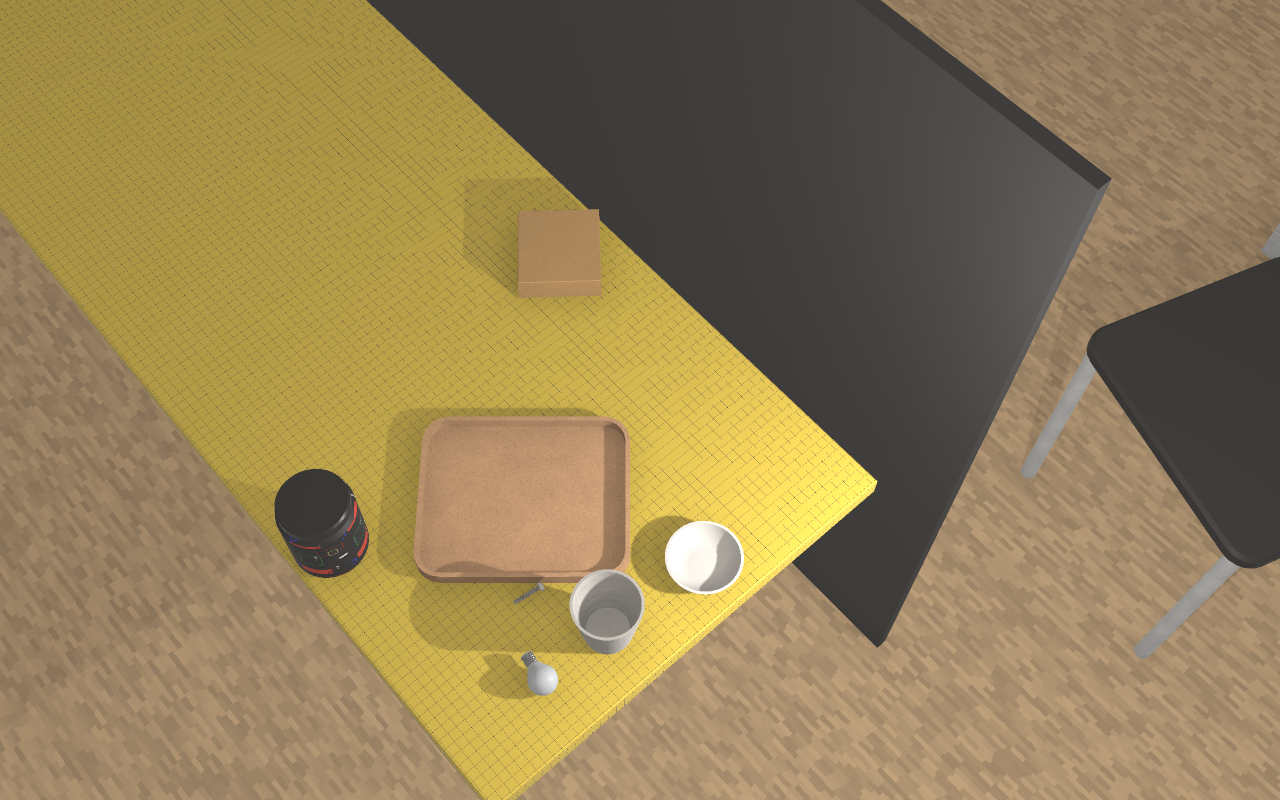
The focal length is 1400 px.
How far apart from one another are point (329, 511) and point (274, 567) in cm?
115.9

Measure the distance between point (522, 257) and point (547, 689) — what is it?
52.6cm

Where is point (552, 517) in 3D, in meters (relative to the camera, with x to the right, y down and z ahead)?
(-0.096, 0.129, 1.541)

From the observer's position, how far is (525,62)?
2137 mm

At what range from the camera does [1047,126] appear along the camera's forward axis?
9.928ft

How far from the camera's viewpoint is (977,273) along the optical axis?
1.546 m

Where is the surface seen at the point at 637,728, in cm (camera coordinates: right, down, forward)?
(-0.4, 55.7, 238.3)

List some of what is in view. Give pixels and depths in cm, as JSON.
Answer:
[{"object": "cup", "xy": [607, 609], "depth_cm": 148.9}, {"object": "bulb", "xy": [539, 675], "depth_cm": 142.5}]

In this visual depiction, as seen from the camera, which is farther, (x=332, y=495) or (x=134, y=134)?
(x=134, y=134)

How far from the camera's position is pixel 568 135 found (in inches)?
85.62

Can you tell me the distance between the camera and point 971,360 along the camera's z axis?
1.661 meters

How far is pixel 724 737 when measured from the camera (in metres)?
2.377

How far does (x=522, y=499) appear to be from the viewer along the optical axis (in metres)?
1.551

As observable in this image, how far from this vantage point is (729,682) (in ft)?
7.950

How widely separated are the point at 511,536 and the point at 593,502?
98 millimetres

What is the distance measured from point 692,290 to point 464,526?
0.749 m

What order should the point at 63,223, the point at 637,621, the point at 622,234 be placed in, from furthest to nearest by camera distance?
1. the point at 622,234
2. the point at 63,223
3. the point at 637,621

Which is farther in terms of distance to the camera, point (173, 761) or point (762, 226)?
point (173, 761)
